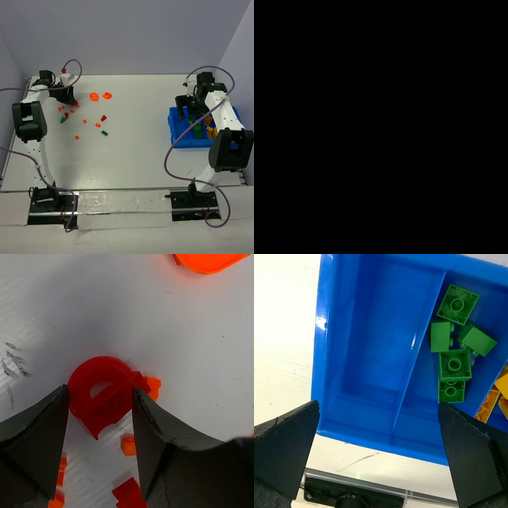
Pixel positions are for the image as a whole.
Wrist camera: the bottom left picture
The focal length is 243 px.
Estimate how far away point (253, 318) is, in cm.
18.4
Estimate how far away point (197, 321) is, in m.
0.175
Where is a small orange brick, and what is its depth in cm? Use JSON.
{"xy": [128, 445], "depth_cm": 17.1}
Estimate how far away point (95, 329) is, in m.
0.161
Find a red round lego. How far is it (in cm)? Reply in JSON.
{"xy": [98, 379], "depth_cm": 15.3}
